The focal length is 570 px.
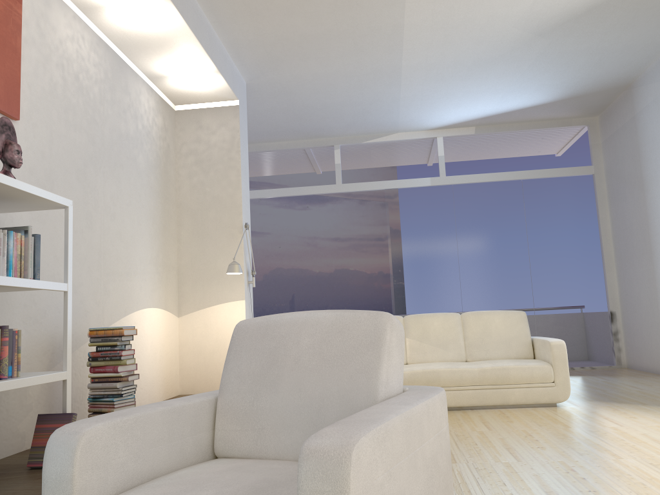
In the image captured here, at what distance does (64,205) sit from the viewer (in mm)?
3092

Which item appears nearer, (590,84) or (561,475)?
(561,475)

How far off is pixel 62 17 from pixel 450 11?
3.27m

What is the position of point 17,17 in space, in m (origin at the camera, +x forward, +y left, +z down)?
(3.47, 1.90, -1.40)

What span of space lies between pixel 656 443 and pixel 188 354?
4.19 metres

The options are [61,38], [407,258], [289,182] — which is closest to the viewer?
[61,38]

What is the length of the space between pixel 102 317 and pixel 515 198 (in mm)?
6051

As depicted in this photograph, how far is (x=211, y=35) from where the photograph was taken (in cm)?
523

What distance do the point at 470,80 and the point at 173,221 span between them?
3815mm

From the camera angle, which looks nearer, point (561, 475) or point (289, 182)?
point (561, 475)

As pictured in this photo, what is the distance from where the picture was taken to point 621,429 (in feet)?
12.7

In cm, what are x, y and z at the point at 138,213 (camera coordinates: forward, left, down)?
(510, 171, -30)

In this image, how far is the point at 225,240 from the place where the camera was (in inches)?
235

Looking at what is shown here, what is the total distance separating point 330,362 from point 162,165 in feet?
14.5

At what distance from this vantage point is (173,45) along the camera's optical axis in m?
4.90

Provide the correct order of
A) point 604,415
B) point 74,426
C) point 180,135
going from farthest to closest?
point 180,135 > point 604,415 > point 74,426

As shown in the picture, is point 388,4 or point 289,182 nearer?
point 388,4

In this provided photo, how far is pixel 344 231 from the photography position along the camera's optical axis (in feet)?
48.2

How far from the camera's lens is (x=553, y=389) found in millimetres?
4920

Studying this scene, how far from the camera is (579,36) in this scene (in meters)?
5.83

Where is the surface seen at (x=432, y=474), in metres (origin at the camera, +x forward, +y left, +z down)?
(1.64, -0.30, 0.65)

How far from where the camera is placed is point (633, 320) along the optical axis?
7499 millimetres

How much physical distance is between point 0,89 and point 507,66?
16.9 feet
